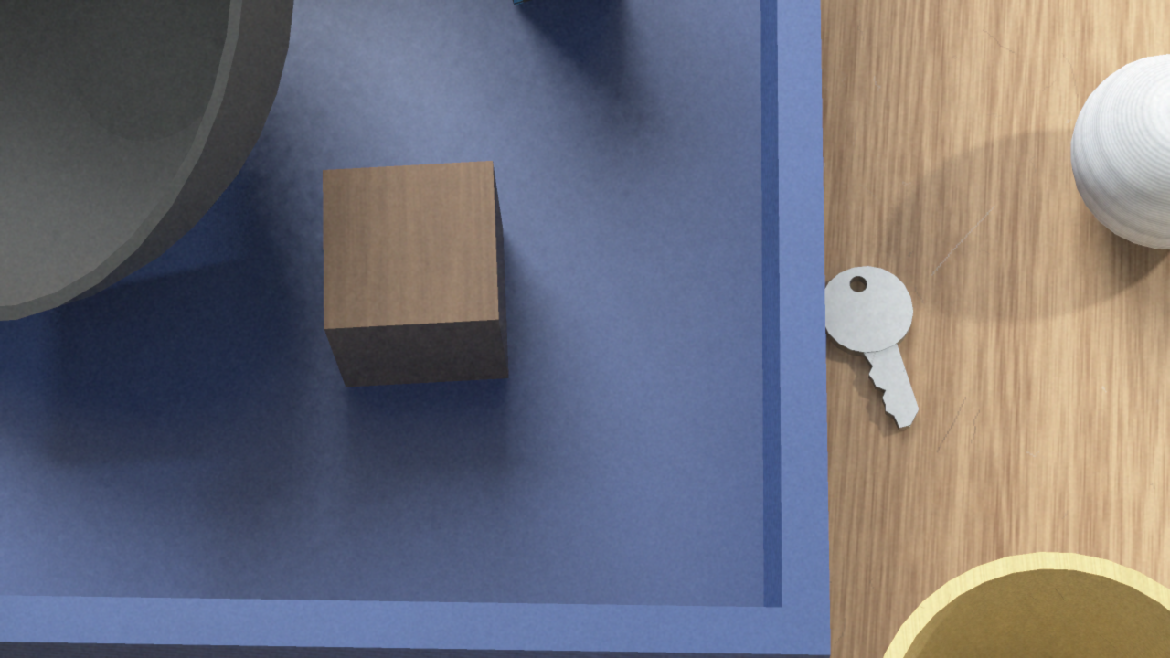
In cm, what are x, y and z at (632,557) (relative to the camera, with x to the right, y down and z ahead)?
(1.0, 4.9, 49.8)

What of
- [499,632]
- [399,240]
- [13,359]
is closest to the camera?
[499,632]

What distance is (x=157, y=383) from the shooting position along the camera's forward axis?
51.5 cm

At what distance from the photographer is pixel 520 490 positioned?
50.4cm

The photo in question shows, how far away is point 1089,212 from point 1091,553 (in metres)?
0.080

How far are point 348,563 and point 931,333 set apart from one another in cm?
13.9

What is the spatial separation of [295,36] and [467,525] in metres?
0.127

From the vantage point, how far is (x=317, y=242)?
0.527 m

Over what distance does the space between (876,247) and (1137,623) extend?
0.455 ft

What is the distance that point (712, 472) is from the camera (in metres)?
0.505

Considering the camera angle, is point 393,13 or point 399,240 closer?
point 399,240

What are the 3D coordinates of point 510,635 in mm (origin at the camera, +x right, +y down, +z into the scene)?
(-14, 56, 419)

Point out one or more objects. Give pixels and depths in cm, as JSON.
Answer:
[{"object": "block", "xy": [414, 273], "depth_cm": 48.4}]

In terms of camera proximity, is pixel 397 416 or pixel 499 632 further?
pixel 397 416

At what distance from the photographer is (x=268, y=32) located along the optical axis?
45.8cm

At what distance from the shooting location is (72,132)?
53.4 cm

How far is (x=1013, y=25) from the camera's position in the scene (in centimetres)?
54.5

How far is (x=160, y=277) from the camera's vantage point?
1.721 feet
